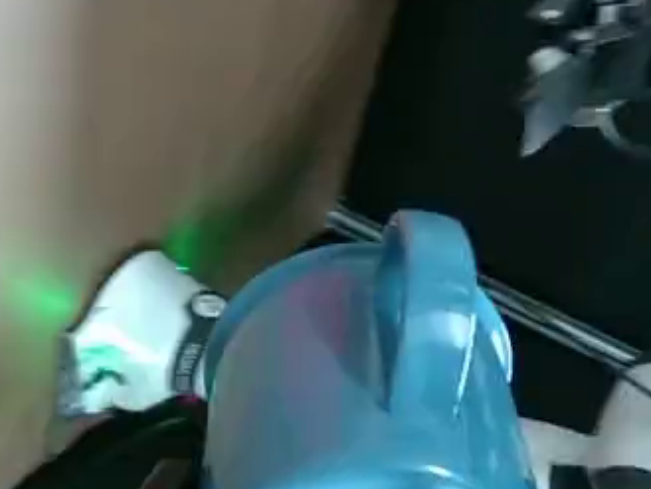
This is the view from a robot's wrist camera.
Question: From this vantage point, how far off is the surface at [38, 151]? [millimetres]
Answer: around 692 millimetres

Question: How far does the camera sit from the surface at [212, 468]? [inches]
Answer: around 5.5 inches

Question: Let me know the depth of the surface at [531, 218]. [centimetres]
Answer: around 140.3 centimetres

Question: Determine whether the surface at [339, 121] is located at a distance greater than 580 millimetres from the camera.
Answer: yes

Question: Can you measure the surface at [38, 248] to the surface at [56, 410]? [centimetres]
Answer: around 24.3 centimetres

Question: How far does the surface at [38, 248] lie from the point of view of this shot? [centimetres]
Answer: around 75.2 centimetres

